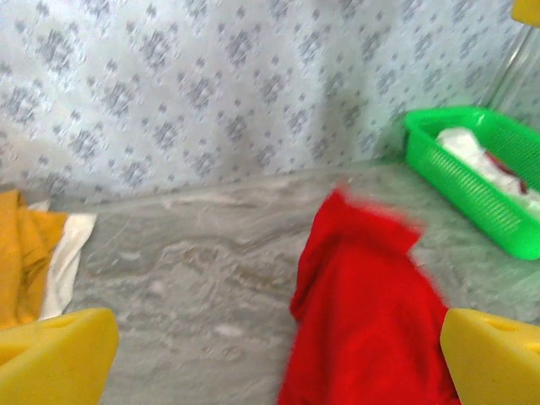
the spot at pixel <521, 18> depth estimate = 24.3 centimetres
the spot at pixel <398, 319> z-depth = 32.3 centimetres
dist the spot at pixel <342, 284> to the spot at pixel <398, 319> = 6.3 centimetres
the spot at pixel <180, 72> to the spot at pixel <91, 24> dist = 11.7 centimetres
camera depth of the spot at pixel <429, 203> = 62.0 centimetres
